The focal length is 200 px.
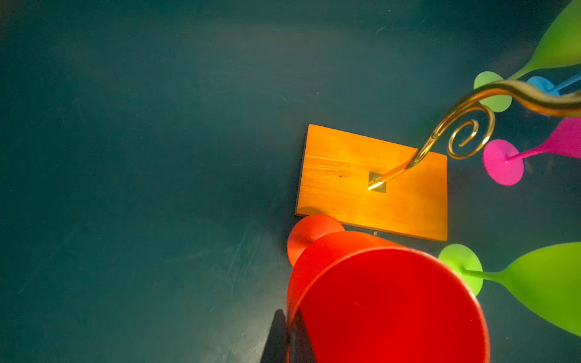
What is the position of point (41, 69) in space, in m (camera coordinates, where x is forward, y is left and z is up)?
(0.271, 0.322, 0.166)

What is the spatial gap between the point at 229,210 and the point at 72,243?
0.599 ft

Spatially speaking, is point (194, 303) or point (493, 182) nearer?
point (194, 303)

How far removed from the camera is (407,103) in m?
0.331

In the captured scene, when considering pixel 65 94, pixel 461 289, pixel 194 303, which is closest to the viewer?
pixel 461 289

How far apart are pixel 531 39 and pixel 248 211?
0.604m

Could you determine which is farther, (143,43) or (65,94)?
(143,43)

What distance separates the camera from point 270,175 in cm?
28.3

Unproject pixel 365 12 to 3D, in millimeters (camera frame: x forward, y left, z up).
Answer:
(352, -136, 304)

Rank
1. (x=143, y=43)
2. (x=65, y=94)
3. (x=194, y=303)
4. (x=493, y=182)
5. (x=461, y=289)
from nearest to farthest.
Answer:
(x=461, y=289)
(x=194, y=303)
(x=65, y=94)
(x=143, y=43)
(x=493, y=182)

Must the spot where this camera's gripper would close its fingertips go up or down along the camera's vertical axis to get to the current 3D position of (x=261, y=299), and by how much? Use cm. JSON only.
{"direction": "down", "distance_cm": 6.2}

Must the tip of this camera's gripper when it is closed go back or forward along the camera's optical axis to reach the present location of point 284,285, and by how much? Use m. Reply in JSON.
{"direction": "forward", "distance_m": 0.167}

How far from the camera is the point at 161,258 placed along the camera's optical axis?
0.250 meters

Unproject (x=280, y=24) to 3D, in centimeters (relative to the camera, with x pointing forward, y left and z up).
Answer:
(32.7, 1.0, 26.5)

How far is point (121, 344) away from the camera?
0.230 metres

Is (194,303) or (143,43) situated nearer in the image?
(194,303)

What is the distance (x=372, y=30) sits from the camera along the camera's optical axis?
347 millimetres

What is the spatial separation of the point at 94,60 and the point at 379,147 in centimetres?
41.1

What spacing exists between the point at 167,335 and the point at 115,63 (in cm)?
34.3

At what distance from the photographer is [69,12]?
0.289 metres

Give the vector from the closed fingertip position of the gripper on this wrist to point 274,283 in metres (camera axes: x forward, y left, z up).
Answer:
(0.166, 0.014, -0.046)

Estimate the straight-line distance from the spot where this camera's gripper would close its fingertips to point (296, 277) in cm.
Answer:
1.9

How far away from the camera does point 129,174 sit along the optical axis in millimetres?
262

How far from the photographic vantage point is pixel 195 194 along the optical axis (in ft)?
0.877

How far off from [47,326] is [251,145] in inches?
11.89

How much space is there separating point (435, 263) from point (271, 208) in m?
0.202

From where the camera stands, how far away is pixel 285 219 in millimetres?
275
